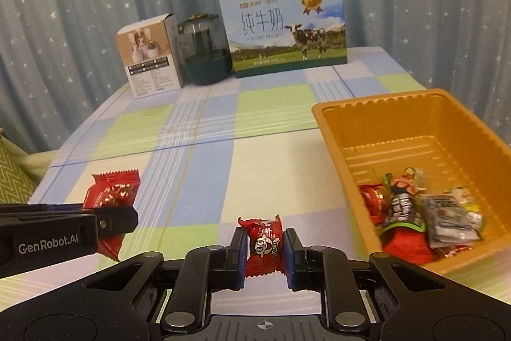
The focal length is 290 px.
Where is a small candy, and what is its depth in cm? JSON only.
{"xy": [264, 241], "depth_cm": 13.5}
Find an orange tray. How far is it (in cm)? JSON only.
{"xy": [498, 145], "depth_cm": 25.7}
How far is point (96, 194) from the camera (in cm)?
17.4
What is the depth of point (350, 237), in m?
0.287
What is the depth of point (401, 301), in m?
0.060
